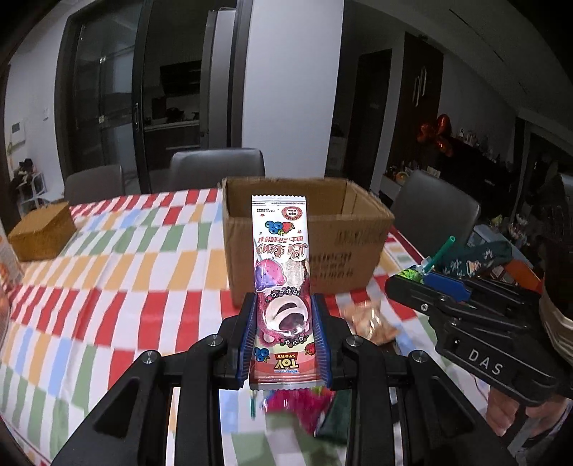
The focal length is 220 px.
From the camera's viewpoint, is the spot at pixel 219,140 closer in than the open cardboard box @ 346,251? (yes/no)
No
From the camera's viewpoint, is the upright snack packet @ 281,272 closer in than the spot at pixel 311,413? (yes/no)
Yes
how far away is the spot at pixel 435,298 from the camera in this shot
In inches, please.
4.3 in
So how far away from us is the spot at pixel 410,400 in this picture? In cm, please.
5.2 cm
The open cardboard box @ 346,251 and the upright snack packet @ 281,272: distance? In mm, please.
191 mm
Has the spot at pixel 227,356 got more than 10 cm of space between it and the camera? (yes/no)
No
